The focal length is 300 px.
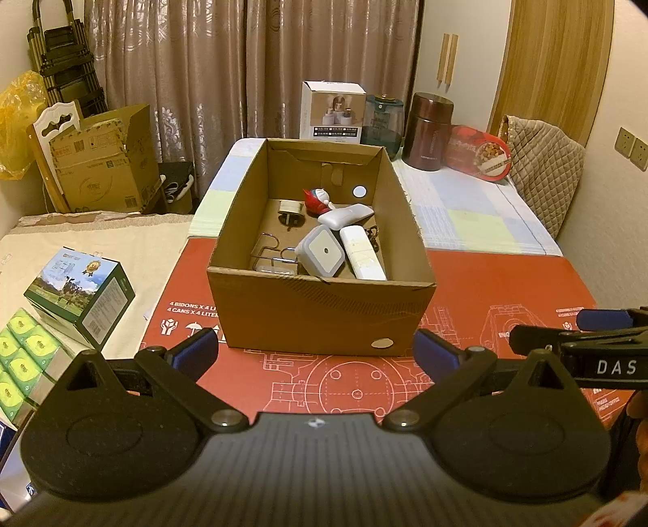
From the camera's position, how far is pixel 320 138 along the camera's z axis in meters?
0.698

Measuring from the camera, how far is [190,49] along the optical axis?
4.031 feet

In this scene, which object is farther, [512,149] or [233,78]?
[233,78]

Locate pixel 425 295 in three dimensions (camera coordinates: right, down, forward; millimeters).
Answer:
(101, 36, 270)

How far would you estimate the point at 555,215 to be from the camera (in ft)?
2.875

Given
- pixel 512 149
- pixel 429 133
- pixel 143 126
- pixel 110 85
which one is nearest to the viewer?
pixel 429 133

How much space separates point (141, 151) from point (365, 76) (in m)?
1.144

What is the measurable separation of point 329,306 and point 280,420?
222mm

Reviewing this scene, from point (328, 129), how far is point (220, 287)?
21.36 inches

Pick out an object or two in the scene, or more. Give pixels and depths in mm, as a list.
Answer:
- red printed sheet (506, 292): 440 mm
- plug adapter (290, 211): 504 mm
- white oblong gadget (346, 214): 489 mm
- brown canister (429, 129): 680 mm
- dark green jar (383, 121): 688 mm
- grey square night light (319, 256): 417 mm

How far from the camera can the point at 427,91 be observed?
47.53 inches

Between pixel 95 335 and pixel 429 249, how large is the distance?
2.477 ft

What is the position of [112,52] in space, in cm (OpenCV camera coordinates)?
(-120.5, -120.6, 115.6)

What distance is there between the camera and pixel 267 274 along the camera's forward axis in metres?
0.259

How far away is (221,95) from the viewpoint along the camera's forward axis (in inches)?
56.89

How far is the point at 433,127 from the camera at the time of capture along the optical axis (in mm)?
673

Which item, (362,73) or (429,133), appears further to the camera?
(362,73)

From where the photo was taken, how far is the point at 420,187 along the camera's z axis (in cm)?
67.5
